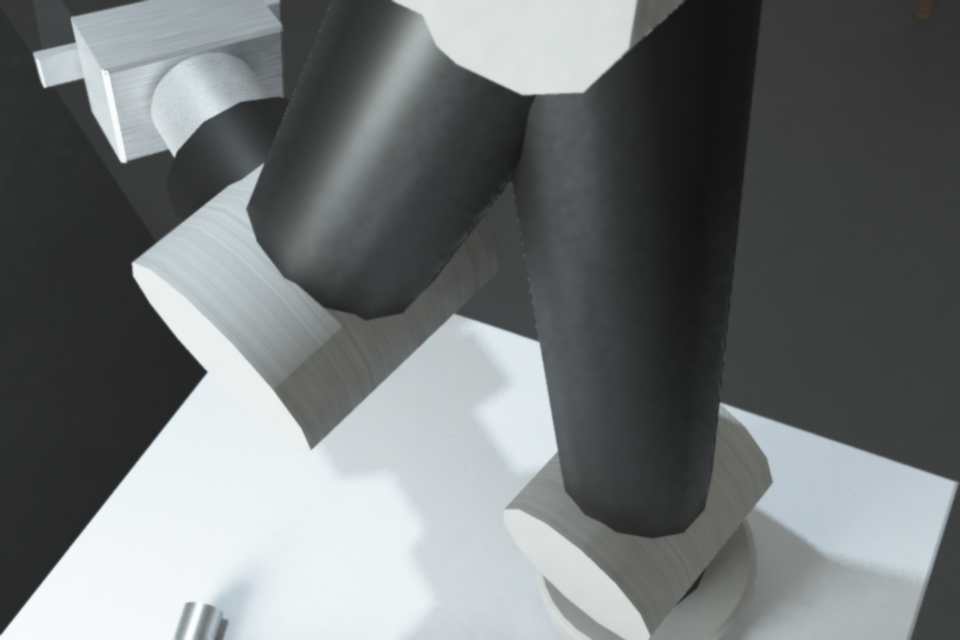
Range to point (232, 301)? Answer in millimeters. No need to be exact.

Close to 352 millimetres.

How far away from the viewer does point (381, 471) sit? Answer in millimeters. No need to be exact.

Close to 710 millimetres.

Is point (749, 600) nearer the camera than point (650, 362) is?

No.

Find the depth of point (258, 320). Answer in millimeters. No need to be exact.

Depth: 352 millimetres.

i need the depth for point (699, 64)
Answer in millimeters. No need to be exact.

I'd say 255 millimetres.

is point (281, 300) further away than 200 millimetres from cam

Yes.

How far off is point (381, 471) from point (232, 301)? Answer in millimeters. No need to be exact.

It comes to 376 millimetres.

